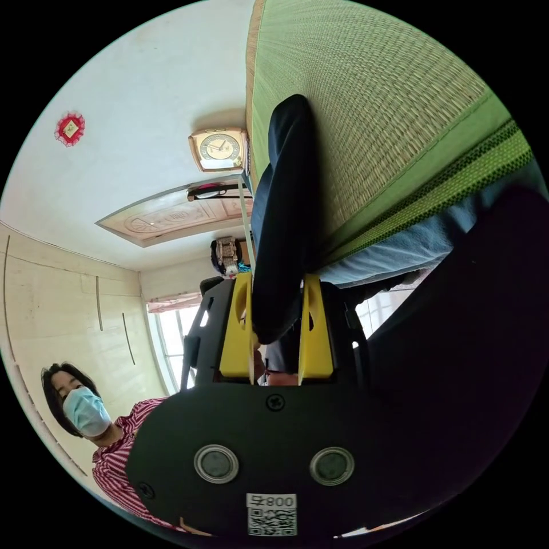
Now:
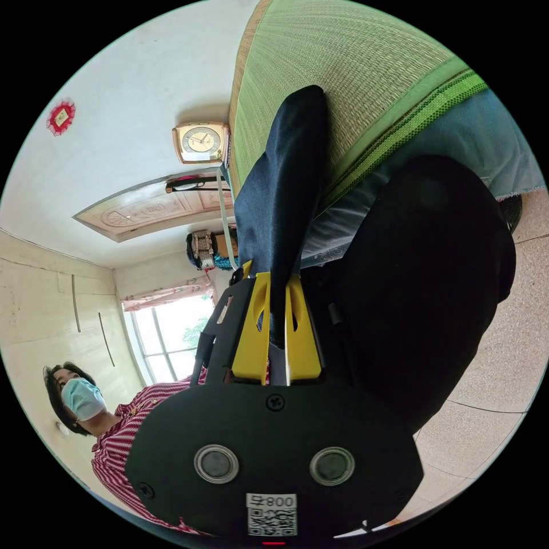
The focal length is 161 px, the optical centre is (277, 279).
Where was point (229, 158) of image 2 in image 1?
[249, 165]
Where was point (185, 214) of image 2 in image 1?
[209, 221]
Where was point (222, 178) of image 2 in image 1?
[243, 185]
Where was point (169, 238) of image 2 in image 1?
[194, 244]
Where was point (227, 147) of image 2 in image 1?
[246, 154]
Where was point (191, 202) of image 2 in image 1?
[214, 209]
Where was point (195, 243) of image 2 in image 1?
[220, 249]
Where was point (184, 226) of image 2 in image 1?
[208, 233]
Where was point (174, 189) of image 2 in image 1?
[196, 197]
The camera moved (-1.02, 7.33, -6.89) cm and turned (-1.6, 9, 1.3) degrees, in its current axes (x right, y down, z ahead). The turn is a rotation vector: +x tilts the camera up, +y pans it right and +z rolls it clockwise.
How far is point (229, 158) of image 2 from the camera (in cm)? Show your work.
Same point in image 1: (249, 165)
Lens distortion: too large to triangulate
Estimated depth ≈ 115.6 cm
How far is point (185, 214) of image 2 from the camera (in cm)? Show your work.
Same point in image 1: (209, 221)
Lens distortion: too large to triangulate
Estimated depth ≈ 240.1 cm
